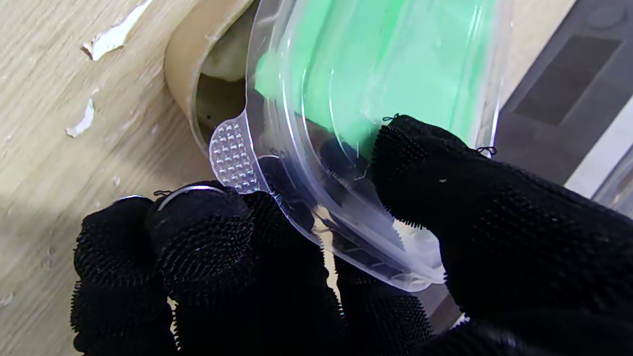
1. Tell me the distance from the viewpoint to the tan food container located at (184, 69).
129 millimeters.
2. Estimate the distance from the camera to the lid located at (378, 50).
113 millimeters.
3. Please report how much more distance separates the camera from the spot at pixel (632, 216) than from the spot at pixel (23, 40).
178 millimeters.
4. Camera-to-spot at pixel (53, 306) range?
164 millimeters.
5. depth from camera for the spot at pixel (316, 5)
101 millimeters.
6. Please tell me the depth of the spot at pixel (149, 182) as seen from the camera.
166 millimeters.
